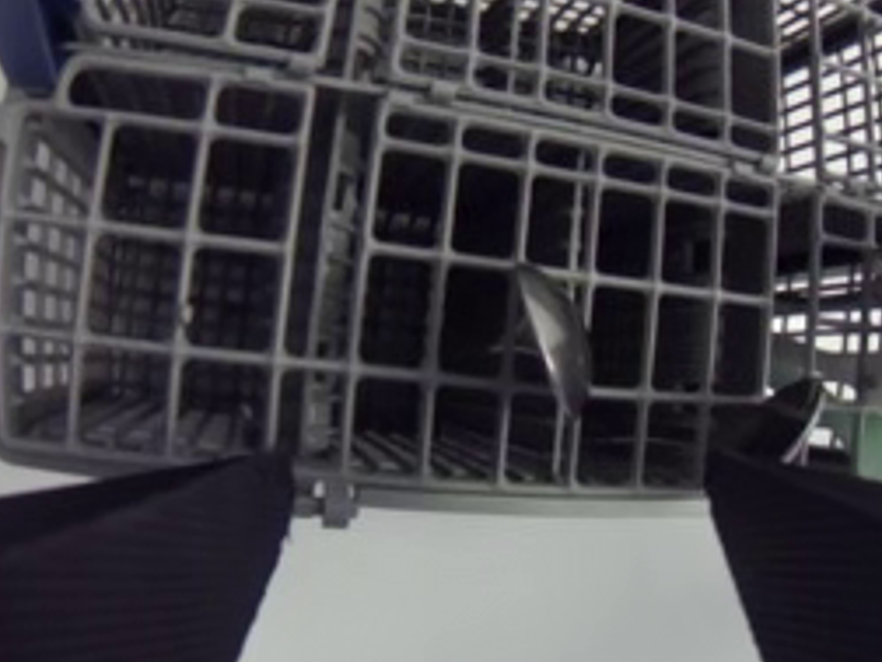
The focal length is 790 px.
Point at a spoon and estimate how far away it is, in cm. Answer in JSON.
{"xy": [551, 331], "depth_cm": 13.9}
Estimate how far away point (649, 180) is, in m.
0.160
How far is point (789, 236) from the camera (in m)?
0.174
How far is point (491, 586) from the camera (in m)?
0.262
